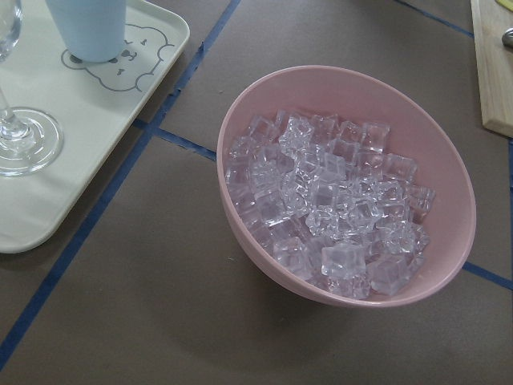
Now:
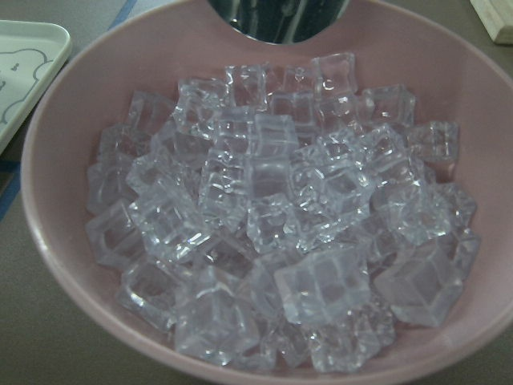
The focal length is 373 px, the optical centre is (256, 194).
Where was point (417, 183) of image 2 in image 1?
[404, 222]
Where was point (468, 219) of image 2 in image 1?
[423, 247]
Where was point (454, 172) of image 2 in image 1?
[424, 218]
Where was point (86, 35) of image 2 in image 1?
[196, 28]
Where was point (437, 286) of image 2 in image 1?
[397, 277]
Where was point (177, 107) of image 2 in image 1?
[283, 137]
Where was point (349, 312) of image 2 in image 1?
[353, 277]
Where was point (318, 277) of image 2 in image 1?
[343, 256]
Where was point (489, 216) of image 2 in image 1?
[434, 249]
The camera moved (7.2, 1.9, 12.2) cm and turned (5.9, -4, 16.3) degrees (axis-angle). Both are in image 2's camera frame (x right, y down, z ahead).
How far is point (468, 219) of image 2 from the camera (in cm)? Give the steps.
In image 1: (423, 247)
Lens distortion: small
With the camera's turn undone = (423, 247) rotated by (-5.9, 4, -16.3) degrees = (472, 233)
Shift in y = 233 - 219 = 14 px
Pixels from centre = 233 - 194 = 39 px
Depth = (focal length * move down - pixels from centre * move ahead) / shift = (373 * 1.9 - 39 * 12.2) / 14 = (708.7 - 475.8) / 14 = 232.9 / 14 = 16.6 cm
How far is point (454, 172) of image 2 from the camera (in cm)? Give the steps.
In image 1: (424, 218)
Lens distortion: small
With the camera's turn undone = (424, 218) rotated by (-5.9, 4, -16.3) degrees = (463, 204)
Shift in y = 204 - 172 = 32 px
Pixels from centre = 204 - 194 = 10 px
Depth = (focal length * move down - pixels from centre * move ahead) / shift = (373 * 1.9 - 10 * 12.2) / 32 = (708.7 - 122) / 32 = 586.7 / 32 = 18.3 cm
